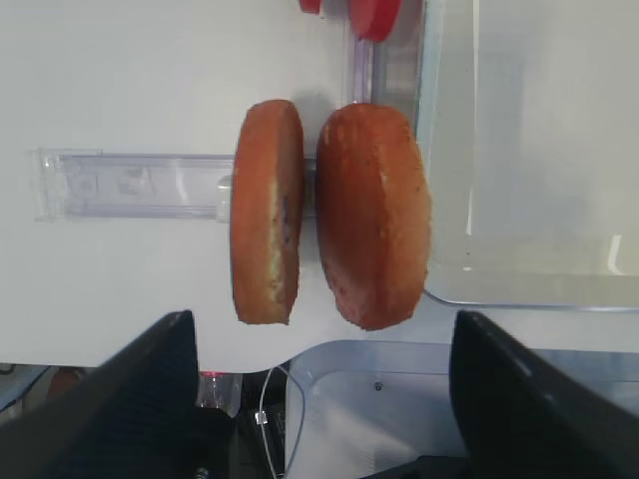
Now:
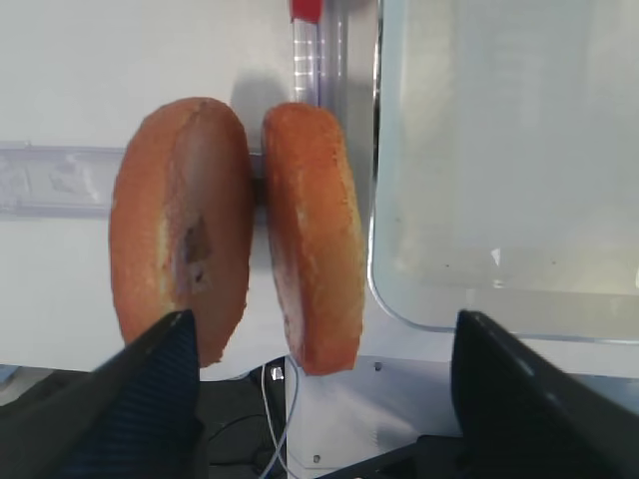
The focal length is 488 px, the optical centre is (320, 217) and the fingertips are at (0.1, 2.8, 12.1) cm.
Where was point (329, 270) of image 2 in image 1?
[406, 221]
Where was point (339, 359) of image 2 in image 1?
[406, 303]
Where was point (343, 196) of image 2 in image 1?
[416, 163]
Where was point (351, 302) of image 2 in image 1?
[421, 249]
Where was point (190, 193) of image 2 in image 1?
[284, 169]
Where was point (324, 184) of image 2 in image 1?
[400, 154]
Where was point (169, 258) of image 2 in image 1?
[277, 214]
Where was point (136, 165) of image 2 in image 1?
[252, 140]
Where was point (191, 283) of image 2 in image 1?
[285, 241]
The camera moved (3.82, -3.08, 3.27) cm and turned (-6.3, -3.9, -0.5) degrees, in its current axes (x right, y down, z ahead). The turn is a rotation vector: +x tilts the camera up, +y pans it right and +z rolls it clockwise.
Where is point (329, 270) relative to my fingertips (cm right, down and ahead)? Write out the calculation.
Same point in image 1: (406, 221)
Lens distortion: small
With the camera's turn undone = (406, 221) rotated by (6.3, 3.9, 0.5) degrees = (441, 168)
Shift in x = 441 - 329 = 112 px
Pixels from centre = 441 - 320 = 121 px
Depth = (focal length * move right - pixels from centre * move ahead) / shift = (488 * 3.82 - 121 * 3.27) / 112 = (1864.16 - 395.67) / 112 = 1468.49 / 112 = 13.1 cm
Right of the camera = (x - centre x) * depth / focal length = (329 - 320) * 13.1 / 488 = 0.2 cm
Down from the camera = (y - centre y) * depth / focal length = (270 - 217) * 13.1 / 488 = 1.4 cm
Offset = (right, down, depth) - fingertips = (0.2, 1.4, 13.1) - (0.1, 2.8, 12.1) = (0.1, -1.4, 1.0) cm
Between the fingers? maybe
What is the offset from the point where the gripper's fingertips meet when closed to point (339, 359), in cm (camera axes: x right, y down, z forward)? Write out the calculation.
Same point in image 1: (406, 303)
Lens distortion: small
With the camera's turn undone = (406, 303) rotated by (6.3, 3.9, 0.5) degrees = (439, 250)
Shift in y = 250 - 359 = -109 px
Pixels from centre = 250 - 217 = 33 px
Depth = (focal length * move down - pixels from centre * move ahead) / shift = (488 * (-3.08) - 33 * 3.27) / (-109) = (-1503.04 - 107.91) / (-109) = -1610.95 / (-109) = 14.8 cm
Right of the camera = (x - centre x) * depth / focal length = (339 - 320) * 14.8 / 488 = 0.6 cm
Down from the camera = (y - centre y) * depth / focal length = (359 - 217) * 14.8 / 488 = 4.3 cm
Offset = (right, down, depth) - fingertips = (0.6, 4.3, 14.8) - (0.1, 2.8, 12.1) = (0.5, 1.5, 2.7) cm
Between the fingers? no
